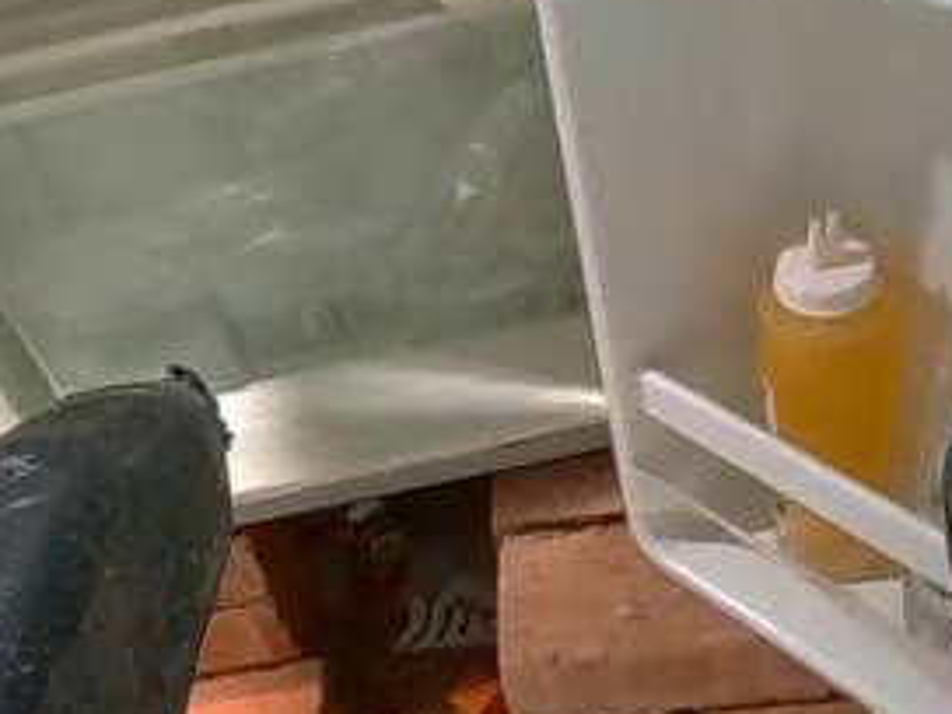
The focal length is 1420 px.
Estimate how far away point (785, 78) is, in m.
0.503
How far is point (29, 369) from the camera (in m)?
0.864
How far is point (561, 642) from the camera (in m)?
0.805
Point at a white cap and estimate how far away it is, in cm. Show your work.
Position in the image: (827, 278)
Endpoints: (793, 309), (862, 239)
Span in the image = sqrt((862 - 793)^2 + (309 - 239)^2) = 98 px
True span ≈ 3.7 cm
Distance = focal length * true span / span in the image = 1420 * 3.7 / 98 = 53.6 cm
